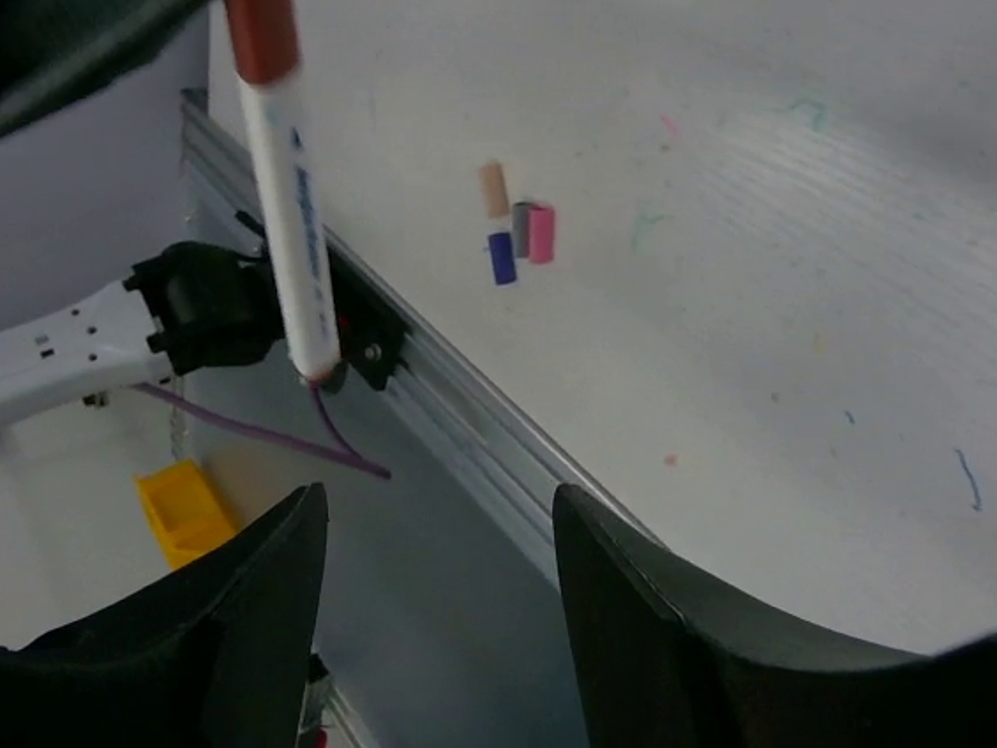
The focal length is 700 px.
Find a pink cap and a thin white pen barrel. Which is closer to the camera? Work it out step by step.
Pink cap: at (544, 219), depth ≈ 38.1 cm
Thin white pen barrel: at (274, 108), depth ≈ 13.5 cm
Comparison: 13.5 < 38.1
Answer: thin white pen barrel
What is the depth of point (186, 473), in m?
0.935
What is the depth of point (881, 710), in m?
0.043
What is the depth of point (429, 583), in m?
0.585
